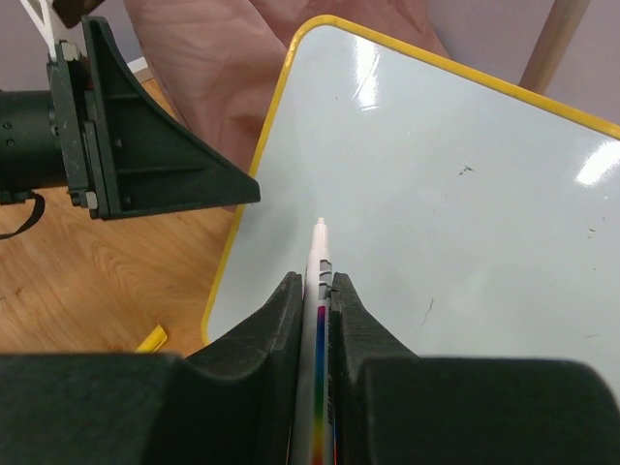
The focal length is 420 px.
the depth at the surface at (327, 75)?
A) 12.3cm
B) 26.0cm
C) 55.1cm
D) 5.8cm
B
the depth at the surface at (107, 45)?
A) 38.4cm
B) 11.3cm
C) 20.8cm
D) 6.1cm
C
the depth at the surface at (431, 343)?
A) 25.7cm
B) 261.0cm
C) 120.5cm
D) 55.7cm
A
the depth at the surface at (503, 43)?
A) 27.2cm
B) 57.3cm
B
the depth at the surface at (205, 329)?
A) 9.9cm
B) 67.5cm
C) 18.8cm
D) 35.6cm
D
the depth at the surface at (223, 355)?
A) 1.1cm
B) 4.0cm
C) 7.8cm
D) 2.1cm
C
